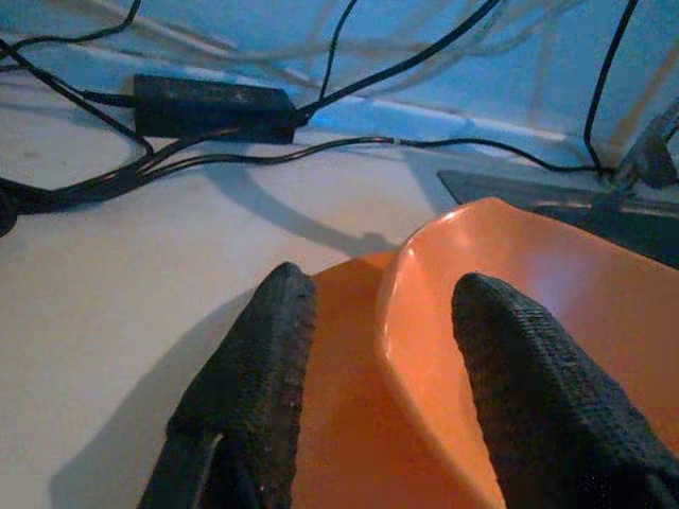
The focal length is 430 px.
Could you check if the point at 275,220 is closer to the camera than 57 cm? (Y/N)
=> Y
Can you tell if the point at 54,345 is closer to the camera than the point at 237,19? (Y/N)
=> Y
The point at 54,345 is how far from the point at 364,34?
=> approx. 35.3 cm
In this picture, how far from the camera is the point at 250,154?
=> approx. 37.1 cm
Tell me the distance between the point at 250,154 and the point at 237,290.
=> approx. 17.0 cm
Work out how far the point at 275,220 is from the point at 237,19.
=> approx. 19.8 cm
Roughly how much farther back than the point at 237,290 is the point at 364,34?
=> approx. 15.2 cm
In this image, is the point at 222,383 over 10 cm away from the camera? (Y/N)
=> N
